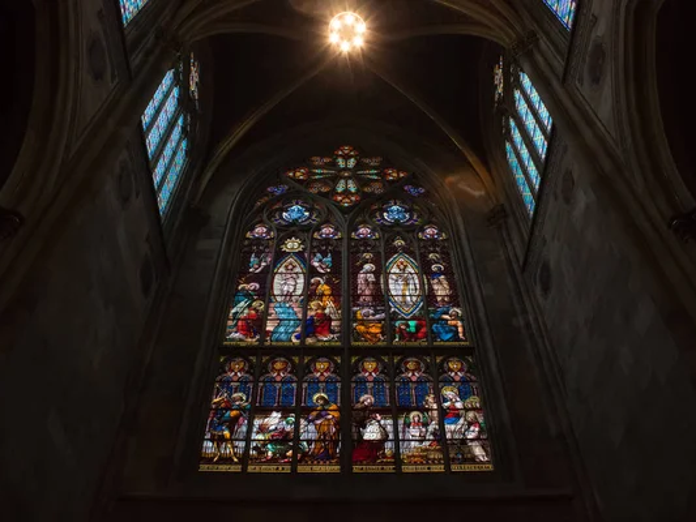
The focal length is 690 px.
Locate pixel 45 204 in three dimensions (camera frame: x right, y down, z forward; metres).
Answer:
(-2.85, -0.53, 6.56)

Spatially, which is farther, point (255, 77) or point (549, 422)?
point (255, 77)

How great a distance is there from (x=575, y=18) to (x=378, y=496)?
6.13m

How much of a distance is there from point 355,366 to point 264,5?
704cm

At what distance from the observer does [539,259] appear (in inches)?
393

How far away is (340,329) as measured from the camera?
10.3 m

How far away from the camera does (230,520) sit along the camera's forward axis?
7.53 metres

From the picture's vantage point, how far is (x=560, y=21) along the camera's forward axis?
963 centimetres

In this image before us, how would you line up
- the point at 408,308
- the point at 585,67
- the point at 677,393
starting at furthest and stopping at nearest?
1. the point at 408,308
2. the point at 585,67
3. the point at 677,393

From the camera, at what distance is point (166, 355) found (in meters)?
9.57

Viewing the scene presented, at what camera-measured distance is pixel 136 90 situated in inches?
347

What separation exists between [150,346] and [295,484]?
2.95 m

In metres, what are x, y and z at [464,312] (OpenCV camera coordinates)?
(1.79, 0.79, 10.65)

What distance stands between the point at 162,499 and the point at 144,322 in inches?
110

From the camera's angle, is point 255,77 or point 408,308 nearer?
point 408,308

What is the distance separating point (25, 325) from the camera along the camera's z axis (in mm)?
5778

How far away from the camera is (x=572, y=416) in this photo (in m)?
8.38

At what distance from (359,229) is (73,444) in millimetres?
6813

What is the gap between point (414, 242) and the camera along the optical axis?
40.3 feet

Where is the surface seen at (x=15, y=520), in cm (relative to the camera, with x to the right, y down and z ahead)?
(-279, 217, 584)

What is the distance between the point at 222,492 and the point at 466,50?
1028 centimetres

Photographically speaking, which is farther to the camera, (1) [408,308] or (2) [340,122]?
(2) [340,122]

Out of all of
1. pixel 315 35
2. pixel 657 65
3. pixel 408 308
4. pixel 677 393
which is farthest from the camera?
pixel 315 35
